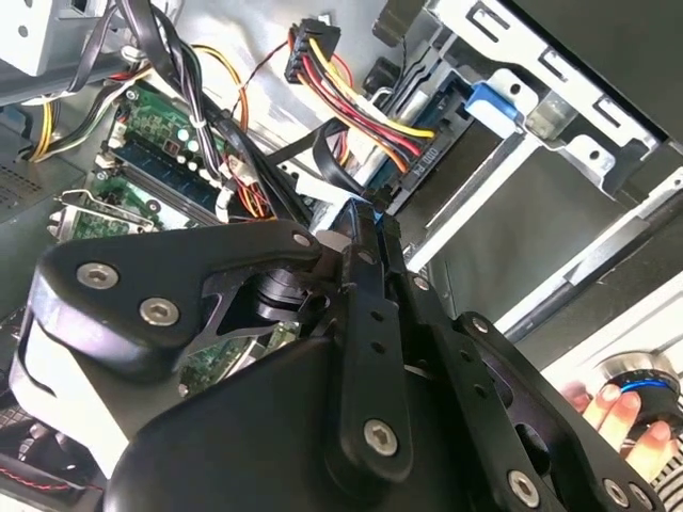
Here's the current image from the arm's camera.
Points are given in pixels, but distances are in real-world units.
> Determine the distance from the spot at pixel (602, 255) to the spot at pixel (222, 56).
24.1 centimeters
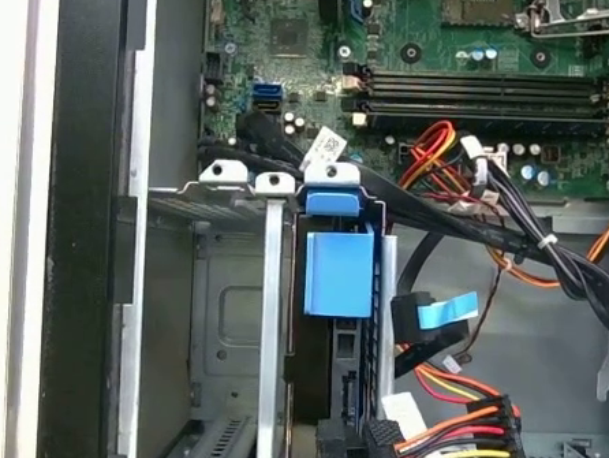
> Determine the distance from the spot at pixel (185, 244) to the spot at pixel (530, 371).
21.6 centimeters
